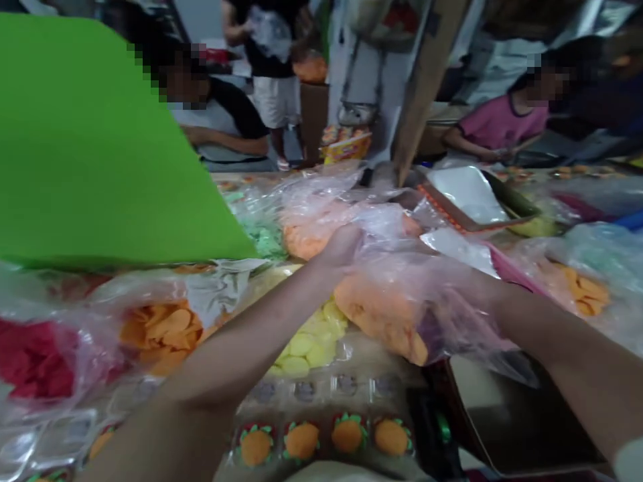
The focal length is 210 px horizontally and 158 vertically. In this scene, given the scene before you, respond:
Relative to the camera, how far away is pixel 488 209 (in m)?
0.58

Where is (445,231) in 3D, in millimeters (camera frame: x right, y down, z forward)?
(348, -35, 567)

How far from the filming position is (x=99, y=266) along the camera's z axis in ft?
1.67

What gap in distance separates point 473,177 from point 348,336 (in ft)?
2.34

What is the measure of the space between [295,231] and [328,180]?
23.4 centimetres

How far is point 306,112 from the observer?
1357mm

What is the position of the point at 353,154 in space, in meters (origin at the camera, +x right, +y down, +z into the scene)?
(0.116, -0.406, 0.738)

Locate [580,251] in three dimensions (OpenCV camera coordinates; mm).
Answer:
(784, 42, 586)

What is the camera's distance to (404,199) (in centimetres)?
75.5

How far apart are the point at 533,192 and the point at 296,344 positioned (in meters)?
1.25

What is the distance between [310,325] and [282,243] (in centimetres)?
32.8

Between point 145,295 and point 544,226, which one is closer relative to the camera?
point 145,295

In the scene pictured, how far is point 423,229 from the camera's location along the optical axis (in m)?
0.67

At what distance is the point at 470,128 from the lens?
1020mm

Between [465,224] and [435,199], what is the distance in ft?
0.45

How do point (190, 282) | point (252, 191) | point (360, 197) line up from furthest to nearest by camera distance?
point (252, 191) > point (360, 197) > point (190, 282)

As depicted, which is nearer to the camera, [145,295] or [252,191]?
[145,295]

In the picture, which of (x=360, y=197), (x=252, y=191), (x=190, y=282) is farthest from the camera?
(x=252, y=191)

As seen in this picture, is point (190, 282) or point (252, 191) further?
point (252, 191)

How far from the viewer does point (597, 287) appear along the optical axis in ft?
1.88

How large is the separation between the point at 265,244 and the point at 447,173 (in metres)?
0.62

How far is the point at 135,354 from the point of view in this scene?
479mm

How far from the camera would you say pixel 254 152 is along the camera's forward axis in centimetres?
93.9
